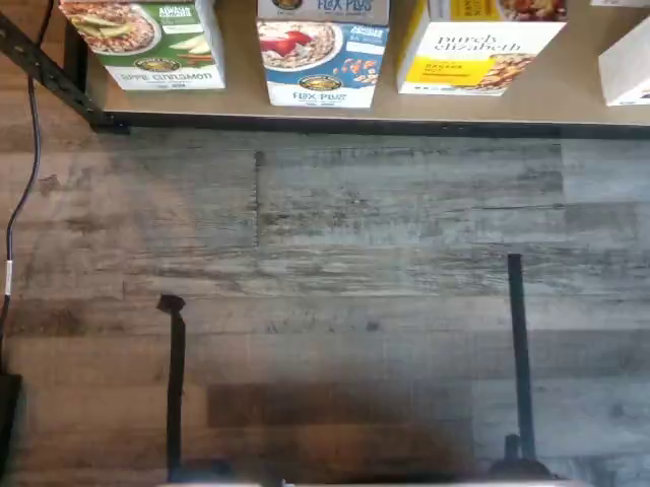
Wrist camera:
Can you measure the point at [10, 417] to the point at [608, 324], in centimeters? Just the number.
79.9
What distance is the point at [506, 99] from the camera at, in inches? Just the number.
30.6
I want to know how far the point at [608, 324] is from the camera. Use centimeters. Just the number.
83.2
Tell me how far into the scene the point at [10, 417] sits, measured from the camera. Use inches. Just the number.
31.4
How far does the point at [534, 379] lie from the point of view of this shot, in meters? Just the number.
0.823
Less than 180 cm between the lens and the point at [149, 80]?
Yes
